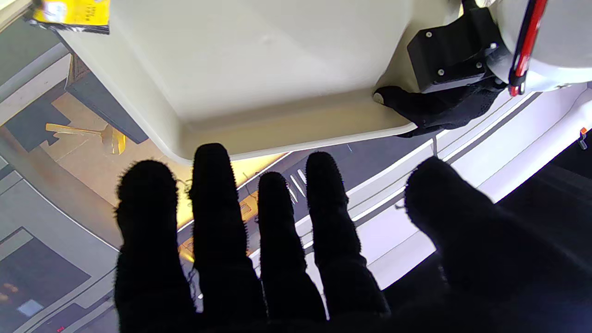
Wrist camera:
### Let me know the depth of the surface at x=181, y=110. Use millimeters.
314 mm

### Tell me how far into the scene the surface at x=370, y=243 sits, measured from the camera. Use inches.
26.8 in

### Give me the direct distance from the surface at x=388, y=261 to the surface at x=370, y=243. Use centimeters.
8.8 cm

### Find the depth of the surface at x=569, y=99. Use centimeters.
85.1 cm

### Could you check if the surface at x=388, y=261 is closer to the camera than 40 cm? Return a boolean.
false

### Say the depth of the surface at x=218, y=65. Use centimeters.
27.8 cm

